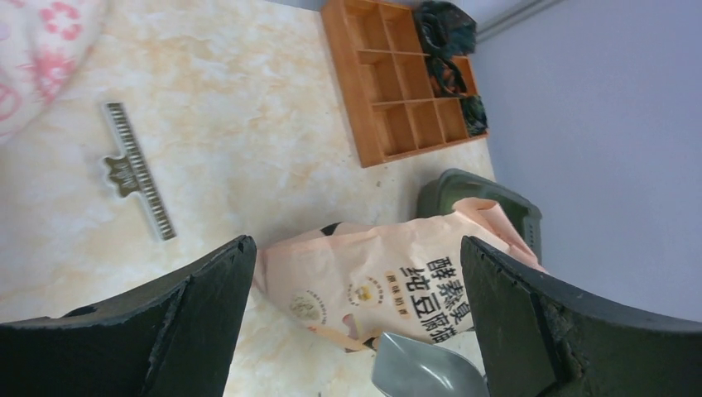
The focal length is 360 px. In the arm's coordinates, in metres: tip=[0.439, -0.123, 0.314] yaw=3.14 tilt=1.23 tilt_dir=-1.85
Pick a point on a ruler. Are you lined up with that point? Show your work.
Ruler: at (127, 177)
Where the gripper would land if lowered vertically: (182, 275)
Offset right in the image ~ -0.066 m
Offset up in the image ~ 0.089 m
Image right, in the arm's axes = (cos(yaw), sin(yaw)) = (cos(3.14), sin(3.14)) = (-1.000, 0.002)
Image up, in the arm's axes = (-sin(yaw), cos(yaw)) = (-0.002, -1.000)
Move = offset right * image right + offset up * image up = -0.066 * (-1.000, 0.002) + 0.089 * (-0.002, -1.000) = (0.066, -0.089) m
Target = tip + move = (0.439, -0.123) + (0.066, -0.089) = (0.505, -0.212) m
Length of the move = sqrt(0.066**2 + (-0.089)**2) = 0.111 m
Lined up (within 0.02 m)? 0.111 >= 0.02, so no
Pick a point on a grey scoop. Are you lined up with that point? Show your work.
Grey scoop: at (417, 368)
Where the gripper would land if lowered vertically: (182, 275)
Offset right in the image ~ 0.191 m
Offset up in the image ~ -0.090 m
Image right, in the arm's axes = (cos(yaw), sin(yaw)) = (cos(3.14), sin(3.14)) = (-1.000, 0.002)
Image up, in the arm's axes = (-sin(yaw), cos(yaw)) = (-0.002, -1.000)
Move = offset right * image right + offset up * image up = 0.191 * (-1.000, 0.002) + (-0.090) * (-0.002, -1.000) = (-0.191, 0.090) m
Target = tip + move = (0.439, -0.123) + (-0.191, 0.090) = (0.248, -0.033) m
Length of the move = sqrt((-0.191)**2 + 0.090**2) = 0.211 m
Lined up (within 0.02 m)? 0.211 >= 0.02, so no
